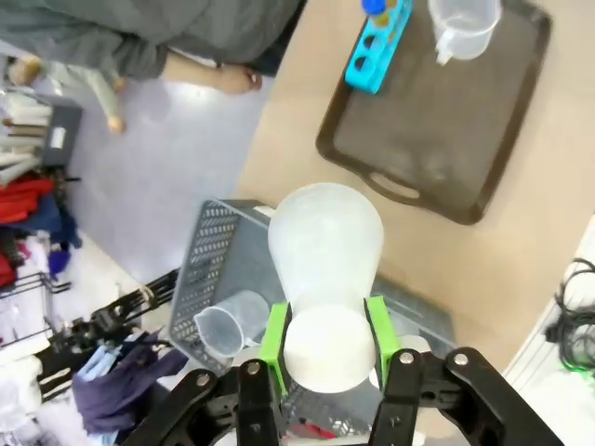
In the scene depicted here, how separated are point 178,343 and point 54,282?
2.861 m

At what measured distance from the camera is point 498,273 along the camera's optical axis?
473 mm

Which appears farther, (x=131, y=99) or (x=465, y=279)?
(x=131, y=99)

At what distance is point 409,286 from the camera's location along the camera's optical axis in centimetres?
53.5

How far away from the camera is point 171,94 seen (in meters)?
1.784

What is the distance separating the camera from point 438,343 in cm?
51.0

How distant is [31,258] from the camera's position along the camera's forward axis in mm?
2308

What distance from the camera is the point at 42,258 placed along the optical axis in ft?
7.415

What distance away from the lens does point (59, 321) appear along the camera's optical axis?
2778 millimetres

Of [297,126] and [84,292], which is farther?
[84,292]

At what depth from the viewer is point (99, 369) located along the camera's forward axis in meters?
1.413

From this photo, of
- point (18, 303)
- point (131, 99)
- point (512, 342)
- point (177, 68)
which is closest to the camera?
point (512, 342)

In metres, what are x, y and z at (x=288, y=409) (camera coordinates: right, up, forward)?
(-0.019, -0.336, 0.566)

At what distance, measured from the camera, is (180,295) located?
0.572 meters

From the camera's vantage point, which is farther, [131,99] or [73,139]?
[73,139]

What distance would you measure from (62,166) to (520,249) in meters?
2.974

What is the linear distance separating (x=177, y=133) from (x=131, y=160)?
446 millimetres

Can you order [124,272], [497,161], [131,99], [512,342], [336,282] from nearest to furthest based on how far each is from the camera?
1. [336,282]
2. [497,161]
3. [512,342]
4. [131,99]
5. [124,272]

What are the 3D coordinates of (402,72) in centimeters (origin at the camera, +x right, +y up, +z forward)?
(16.4, 24.9, 48.1)

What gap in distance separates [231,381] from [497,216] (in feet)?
1.628

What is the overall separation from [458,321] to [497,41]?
46.5 centimetres

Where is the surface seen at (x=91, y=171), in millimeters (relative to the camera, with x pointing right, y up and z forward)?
(-1559, 428, 2188)

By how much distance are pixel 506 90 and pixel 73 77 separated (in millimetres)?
2153
